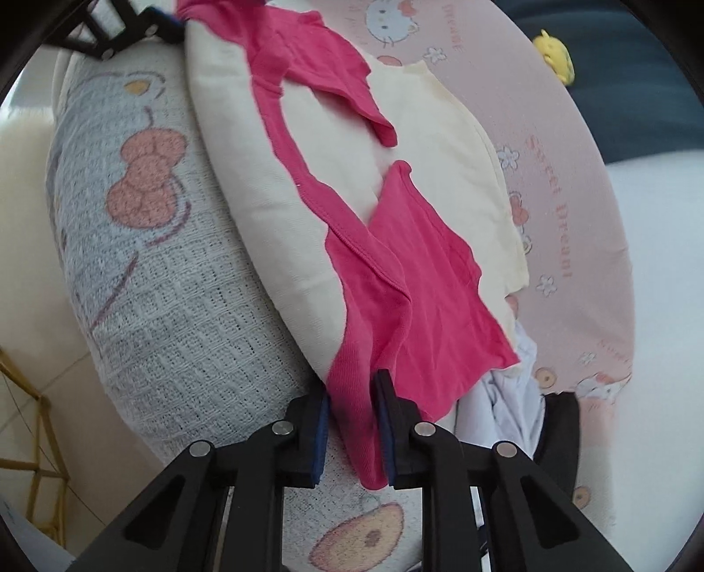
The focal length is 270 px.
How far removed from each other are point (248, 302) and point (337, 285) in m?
0.03

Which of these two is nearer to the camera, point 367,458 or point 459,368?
point 367,458

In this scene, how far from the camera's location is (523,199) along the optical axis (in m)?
0.43

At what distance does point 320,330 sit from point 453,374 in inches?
4.91

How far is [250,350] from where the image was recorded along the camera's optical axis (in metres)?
0.09

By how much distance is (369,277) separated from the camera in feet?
0.40

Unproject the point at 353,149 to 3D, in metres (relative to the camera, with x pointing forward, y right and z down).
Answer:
(0.172, 0.002, -0.107)

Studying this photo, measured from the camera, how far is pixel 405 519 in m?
0.11

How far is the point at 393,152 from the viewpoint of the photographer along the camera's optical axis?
0.23m

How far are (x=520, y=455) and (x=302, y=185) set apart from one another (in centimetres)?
12.7

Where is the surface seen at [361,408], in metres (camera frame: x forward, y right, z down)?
(0.094, 0.004, 0.040)

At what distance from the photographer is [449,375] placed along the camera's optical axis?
0.17m

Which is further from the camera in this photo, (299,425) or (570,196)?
(570,196)

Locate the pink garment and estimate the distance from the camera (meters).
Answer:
[396, 281], 0.126 meters

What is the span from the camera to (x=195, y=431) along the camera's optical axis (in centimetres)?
6.5

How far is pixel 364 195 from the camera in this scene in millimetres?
166

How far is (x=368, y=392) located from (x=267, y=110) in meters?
0.14

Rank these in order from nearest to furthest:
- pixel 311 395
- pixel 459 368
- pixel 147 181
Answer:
pixel 147 181, pixel 311 395, pixel 459 368

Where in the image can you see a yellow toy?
(554,57)

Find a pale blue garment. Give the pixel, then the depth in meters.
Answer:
(505,396), 0.213 meters
